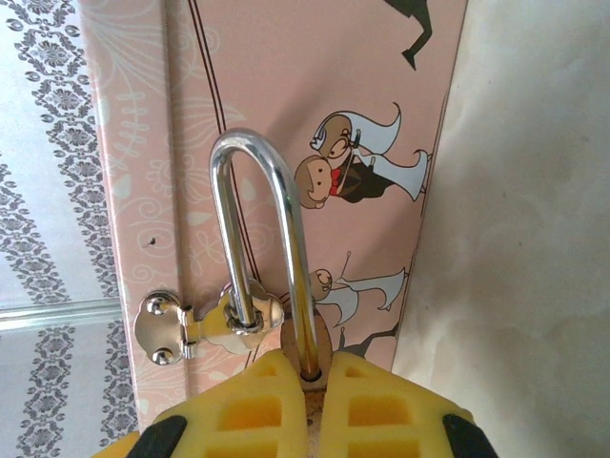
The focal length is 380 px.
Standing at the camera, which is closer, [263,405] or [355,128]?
[263,405]

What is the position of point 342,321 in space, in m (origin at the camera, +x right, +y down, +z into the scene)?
(0.012, 0.029, 0.122)

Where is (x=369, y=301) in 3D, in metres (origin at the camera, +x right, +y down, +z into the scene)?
(0.021, 0.022, 0.121)

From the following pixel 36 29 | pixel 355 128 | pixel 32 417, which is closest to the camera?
pixel 355 128

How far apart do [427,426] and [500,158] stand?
0.061 metres

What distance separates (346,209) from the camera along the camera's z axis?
0.104 m

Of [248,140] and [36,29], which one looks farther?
[36,29]

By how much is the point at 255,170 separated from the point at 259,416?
0.054 metres

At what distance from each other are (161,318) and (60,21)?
1.536 feet

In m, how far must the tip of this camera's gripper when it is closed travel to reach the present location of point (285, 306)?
0.022

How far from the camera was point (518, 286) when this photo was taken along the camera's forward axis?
8.4cm

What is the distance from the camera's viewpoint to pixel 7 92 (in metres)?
0.454

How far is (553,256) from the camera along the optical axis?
0.076m

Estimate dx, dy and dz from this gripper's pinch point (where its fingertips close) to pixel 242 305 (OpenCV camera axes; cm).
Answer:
(-1.7, -1.7, 0.2)

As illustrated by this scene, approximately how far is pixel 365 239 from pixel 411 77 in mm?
45

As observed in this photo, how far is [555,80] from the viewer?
0.241 ft

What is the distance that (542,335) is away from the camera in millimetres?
79

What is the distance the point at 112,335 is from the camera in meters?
0.826

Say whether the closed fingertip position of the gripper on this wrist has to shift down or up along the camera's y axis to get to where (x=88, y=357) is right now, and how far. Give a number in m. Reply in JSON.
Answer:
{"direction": "down", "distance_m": 0.228}

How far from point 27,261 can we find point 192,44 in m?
0.784

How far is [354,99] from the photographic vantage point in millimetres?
91

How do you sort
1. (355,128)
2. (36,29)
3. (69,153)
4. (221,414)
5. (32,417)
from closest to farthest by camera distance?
(221,414) < (355,128) < (36,29) < (69,153) < (32,417)

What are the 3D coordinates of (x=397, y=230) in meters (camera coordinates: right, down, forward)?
(0.028, -0.001, 0.112)

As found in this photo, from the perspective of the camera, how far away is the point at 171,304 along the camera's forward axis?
99 millimetres

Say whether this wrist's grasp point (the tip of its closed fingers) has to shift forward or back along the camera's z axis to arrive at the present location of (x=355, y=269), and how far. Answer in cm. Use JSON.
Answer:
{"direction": "forward", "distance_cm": 2.1}

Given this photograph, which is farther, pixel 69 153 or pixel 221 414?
pixel 69 153

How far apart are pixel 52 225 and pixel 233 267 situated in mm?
684
